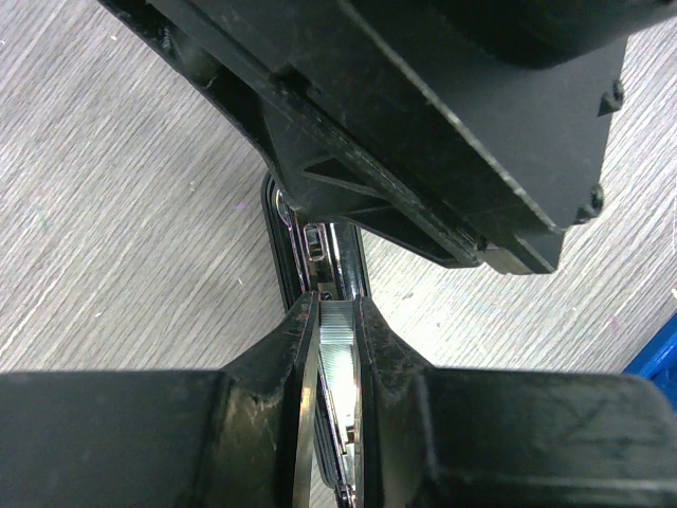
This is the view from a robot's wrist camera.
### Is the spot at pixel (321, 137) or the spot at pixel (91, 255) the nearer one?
The spot at pixel (321, 137)

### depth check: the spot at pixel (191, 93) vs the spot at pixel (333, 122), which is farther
The spot at pixel (191, 93)

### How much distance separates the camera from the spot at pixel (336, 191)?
5 inches

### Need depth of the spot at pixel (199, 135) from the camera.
7 inches

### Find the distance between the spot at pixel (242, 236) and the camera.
7 inches

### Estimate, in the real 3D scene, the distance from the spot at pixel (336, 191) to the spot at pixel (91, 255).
5 inches

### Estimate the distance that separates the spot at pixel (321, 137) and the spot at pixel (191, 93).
6 inches

